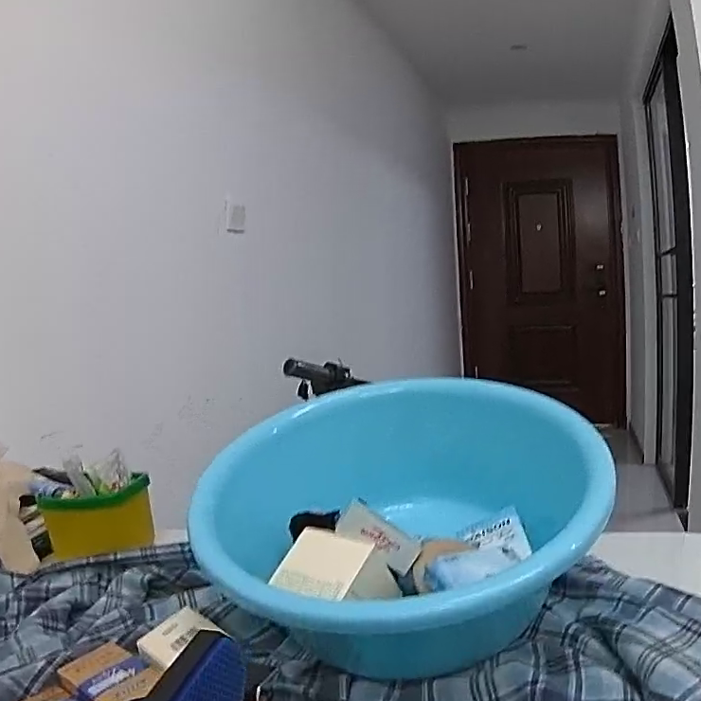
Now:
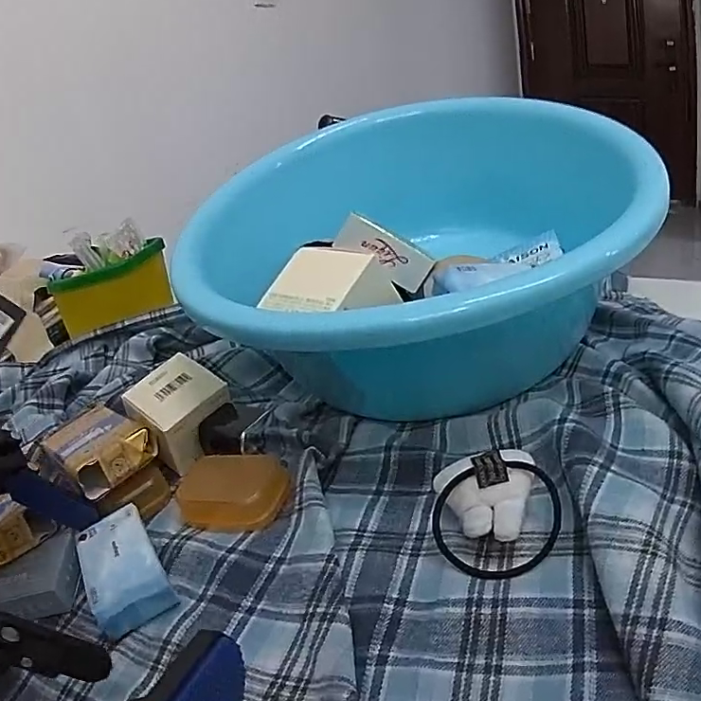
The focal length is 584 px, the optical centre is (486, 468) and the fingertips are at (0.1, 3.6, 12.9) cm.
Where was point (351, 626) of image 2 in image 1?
out of view
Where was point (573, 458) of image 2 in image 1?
out of view
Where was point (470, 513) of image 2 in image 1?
out of view
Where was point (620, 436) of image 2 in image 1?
[581, 690]
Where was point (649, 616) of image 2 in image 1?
out of view
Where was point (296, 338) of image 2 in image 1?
[312, 620]
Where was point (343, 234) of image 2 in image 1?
[345, 520]
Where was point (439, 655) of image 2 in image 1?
out of view
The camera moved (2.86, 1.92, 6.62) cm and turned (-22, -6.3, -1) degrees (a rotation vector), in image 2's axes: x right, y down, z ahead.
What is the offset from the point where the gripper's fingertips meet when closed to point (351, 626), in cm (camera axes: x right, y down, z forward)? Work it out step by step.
Same point in image 1: out of view, so can't triangulate
Estimated depth ≈ 22.5 cm
Right of the camera ≈ -5.4 cm
Down from the camera ≈ 6.4 cm
Offset = (right, down, depth) - fingertips = (-5.4, 6.4, 22.5) - (0.1, 3.6, 12.9) = (-5.5, 2.8, 9.6) cm
Between the fingers? no
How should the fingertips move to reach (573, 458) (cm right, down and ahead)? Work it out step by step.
Same point in image 1: out of view, so can't triangulate
Estimated depth ≈ 26.5 cm
Right of the camera = (x - centre x) × depth / focal length = (573 - 486) × 26.5 / 584 = 3.9 cm
Down from the camera = (y - centre y) × depth / focal length = (458 - 468) × 26.5 / 584 = -0.5 cm
Offset = (right, down, depth) - fingertips = (3.9, -0.5, 26.5) - (0.1, 3.6, 12.9) = (3.8, -4.1, 13.6) cm
Between the fingers? no
